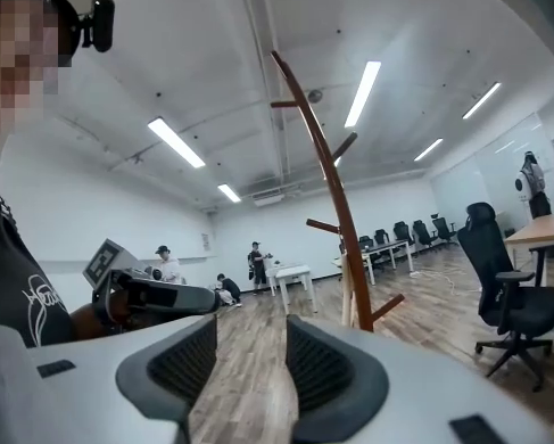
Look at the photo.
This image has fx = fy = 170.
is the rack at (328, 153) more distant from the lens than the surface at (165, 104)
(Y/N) N
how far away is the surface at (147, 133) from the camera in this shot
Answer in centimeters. 198.2 centimeters
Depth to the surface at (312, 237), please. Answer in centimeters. 521.2 centimeters
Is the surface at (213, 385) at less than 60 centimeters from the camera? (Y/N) N
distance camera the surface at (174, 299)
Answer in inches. 5.9 inches
